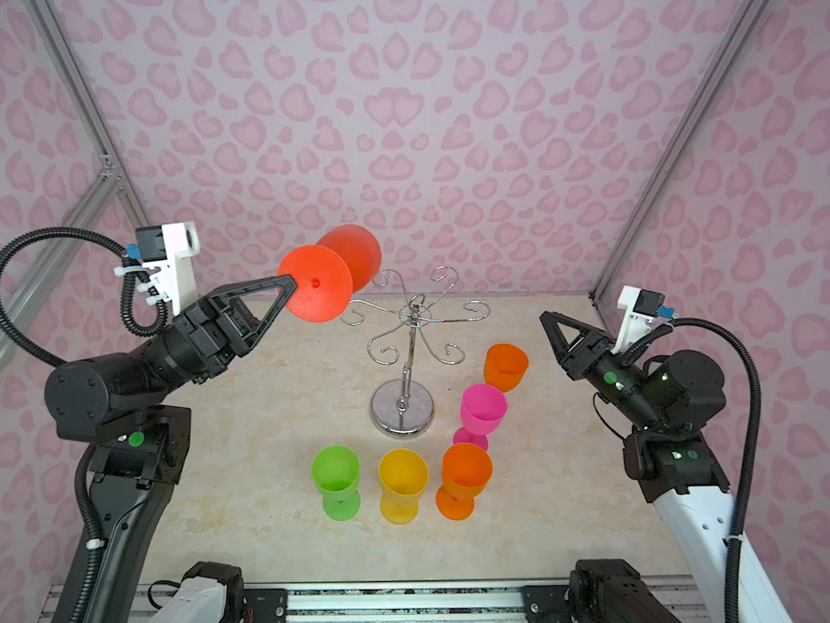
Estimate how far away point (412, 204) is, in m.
1.049
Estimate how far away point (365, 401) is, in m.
1.016
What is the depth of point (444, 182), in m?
1.007
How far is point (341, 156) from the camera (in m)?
0.964
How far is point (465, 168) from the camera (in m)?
0.985
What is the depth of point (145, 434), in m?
0.435
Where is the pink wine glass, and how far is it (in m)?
(483, 408), 0.876 m
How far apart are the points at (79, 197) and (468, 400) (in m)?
0.850
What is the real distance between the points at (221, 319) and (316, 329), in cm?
73.2
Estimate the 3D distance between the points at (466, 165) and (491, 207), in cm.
13.3
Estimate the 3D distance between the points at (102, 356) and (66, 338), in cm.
56.2
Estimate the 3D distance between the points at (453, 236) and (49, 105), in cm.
86.9
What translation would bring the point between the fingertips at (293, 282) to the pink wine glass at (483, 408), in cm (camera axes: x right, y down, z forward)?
30.5, 20.0, 44.8
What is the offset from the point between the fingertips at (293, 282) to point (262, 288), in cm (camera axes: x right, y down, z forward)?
-2.8, 0.7, -0.7
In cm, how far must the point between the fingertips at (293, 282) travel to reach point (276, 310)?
3.2
